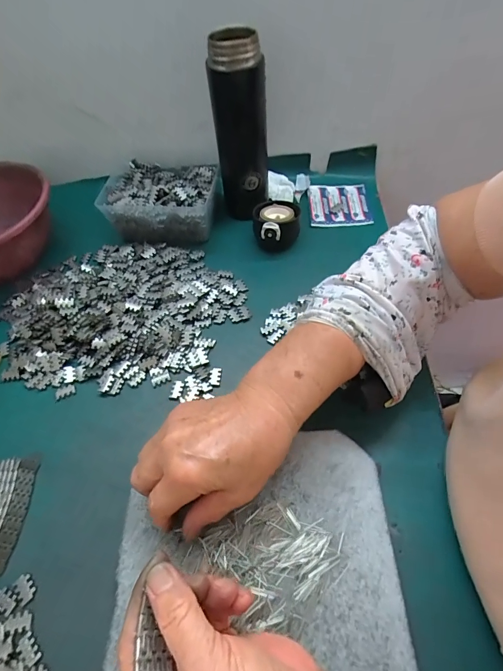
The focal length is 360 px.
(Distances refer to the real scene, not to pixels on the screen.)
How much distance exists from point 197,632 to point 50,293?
384mm

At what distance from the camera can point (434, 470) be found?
0.307m

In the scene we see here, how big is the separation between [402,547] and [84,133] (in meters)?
0.666

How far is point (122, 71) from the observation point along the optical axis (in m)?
0.458

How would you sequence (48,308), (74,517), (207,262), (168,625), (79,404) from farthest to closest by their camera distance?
(207,262) > (48,308) > (79,404) > (74,517) > (168,625)

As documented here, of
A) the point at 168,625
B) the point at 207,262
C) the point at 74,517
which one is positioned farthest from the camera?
the point at 207,262

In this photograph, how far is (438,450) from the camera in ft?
1.037

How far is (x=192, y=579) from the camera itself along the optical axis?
212 mm

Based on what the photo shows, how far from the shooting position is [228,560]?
275 millimetres

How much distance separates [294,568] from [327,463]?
8.3cm

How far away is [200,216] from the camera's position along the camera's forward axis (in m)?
0.467

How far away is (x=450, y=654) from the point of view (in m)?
0.234

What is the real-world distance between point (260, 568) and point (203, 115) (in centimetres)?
50.7

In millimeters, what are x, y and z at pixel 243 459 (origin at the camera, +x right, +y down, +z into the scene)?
(-5, 84, 243)

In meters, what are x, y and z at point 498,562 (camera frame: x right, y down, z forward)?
(0.158, 0.145, 0.228)

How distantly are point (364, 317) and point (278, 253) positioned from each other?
23.6 cm

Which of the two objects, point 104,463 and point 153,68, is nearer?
point 104,463

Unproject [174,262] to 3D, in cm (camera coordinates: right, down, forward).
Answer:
(-10.3, -9.8, 47.6)

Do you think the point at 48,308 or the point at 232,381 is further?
the point at 48,308

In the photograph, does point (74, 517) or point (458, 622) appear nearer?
point (458, 622)

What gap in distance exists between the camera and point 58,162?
594 mm

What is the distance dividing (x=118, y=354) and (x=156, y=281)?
0.111 meters

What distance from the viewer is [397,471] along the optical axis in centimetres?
30.8
